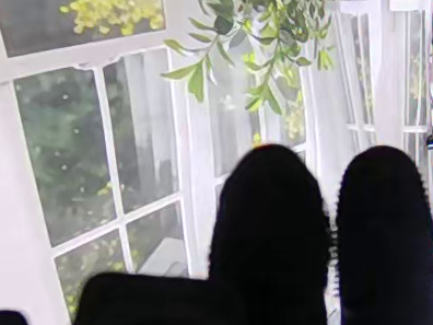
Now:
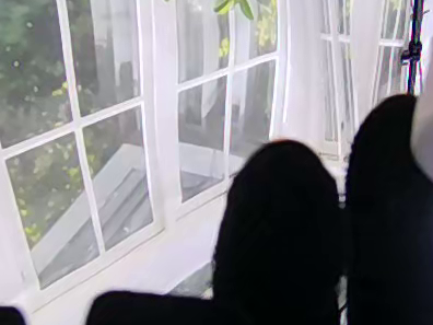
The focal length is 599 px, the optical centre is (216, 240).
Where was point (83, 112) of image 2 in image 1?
[126, 209]
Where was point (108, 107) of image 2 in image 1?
[150, 203]
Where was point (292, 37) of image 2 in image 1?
[320, 129]
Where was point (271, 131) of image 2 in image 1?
hidden
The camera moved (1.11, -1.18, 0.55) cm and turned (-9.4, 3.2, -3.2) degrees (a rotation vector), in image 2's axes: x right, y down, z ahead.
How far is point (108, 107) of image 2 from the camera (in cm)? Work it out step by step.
In image 1: (150, 203)
Lens distortion: small
Corrected for the turn = (150, 203) rotated by (9.4, -3.2, 3.2) degrees = (119, 97)
Disparity in x = 119 - 108 = 11 px
Pixels from centre = 119 - 216 = -97 px
Depth = (focal length × move right - pixels from centre × move ahead) / disparity = (599 × 1.11 - (-97) × 0.55) / 11 = (664.89 - (-53.35)) / 11 = 718.24 / 11 = 65.3 cm
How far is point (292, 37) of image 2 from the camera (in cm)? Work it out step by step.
In image 1: (320, 129)
Lens distortion: small
Corrected for the turn = (320, 129) rotated by (9.4, -3.2, 3.2) degrees = (299, 30)
Disparity in x = 299 - 292 = 7 px, too small to triangulate
Estimated depth ≈ 92.7 cm
